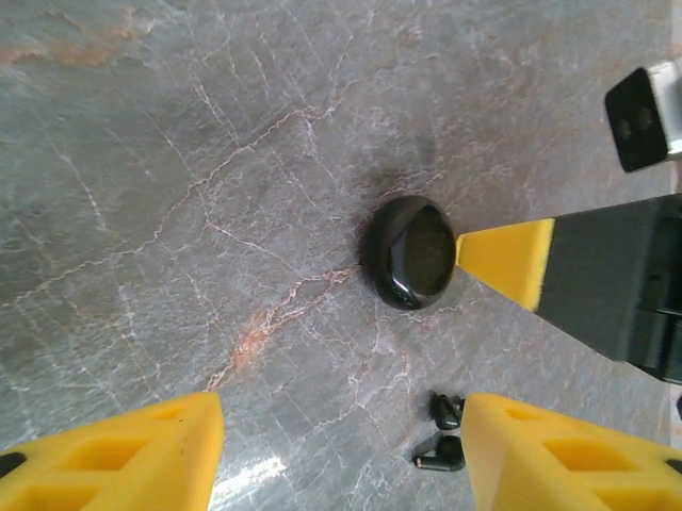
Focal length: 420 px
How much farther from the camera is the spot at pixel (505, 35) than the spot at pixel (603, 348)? 9.9 centimetres.
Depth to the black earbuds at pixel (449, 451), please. 21.4 centimetres.
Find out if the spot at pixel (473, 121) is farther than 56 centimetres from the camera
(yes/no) No.
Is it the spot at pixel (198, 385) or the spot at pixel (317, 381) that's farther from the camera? The spot at pixel (317, 381).
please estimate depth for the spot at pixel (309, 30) 15.7 centimetres.
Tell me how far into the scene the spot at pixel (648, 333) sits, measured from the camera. 14.7 centimetres.
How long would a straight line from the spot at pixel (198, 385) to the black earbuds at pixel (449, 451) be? 14.2 centimetres.
